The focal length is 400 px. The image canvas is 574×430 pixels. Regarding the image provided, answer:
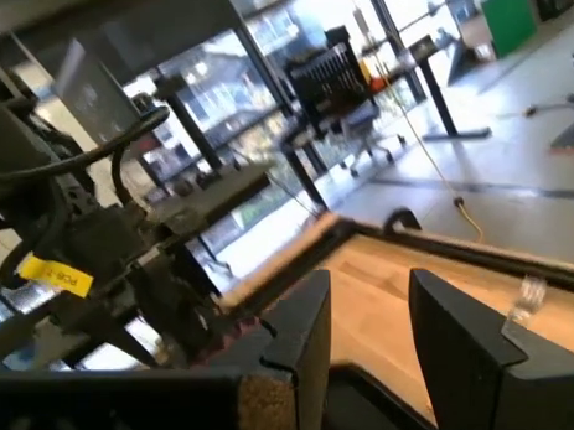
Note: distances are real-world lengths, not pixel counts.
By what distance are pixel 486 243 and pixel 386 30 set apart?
3.003m

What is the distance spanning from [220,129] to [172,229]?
348.8cm

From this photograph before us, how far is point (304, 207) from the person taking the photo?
3.532 metres

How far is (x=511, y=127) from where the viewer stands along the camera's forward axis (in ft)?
9.533

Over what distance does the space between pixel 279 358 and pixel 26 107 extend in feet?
1.108

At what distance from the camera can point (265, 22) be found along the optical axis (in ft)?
12.144

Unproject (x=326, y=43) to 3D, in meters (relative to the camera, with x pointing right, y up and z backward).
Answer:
(0.238, 1.011, -2.363)

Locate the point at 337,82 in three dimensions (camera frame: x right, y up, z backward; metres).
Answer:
(0.315, 0.812, -2.442)

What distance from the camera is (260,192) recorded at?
121.0cm

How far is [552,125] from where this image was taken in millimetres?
2571

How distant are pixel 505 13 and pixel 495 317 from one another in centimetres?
529.1

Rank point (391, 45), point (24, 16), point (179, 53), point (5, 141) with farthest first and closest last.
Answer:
point (391, 45) > point (179, 53) > point (24, 16) > point (5, 141)

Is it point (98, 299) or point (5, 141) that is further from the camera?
point (98, 299)

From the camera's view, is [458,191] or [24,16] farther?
[24,16]

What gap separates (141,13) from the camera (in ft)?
11.226

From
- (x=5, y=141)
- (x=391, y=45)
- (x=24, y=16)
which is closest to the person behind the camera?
(x=5, y=141)

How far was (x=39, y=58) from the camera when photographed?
3259 millimetres

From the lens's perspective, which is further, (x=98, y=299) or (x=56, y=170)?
(x=98, y=299)

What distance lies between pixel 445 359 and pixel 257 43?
156.38 inches

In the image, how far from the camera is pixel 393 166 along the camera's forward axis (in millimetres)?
3518

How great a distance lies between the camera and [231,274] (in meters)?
3.223

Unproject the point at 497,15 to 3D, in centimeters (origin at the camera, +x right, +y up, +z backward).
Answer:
(233.0, 221.9, -418.7)

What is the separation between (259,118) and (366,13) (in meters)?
1.557
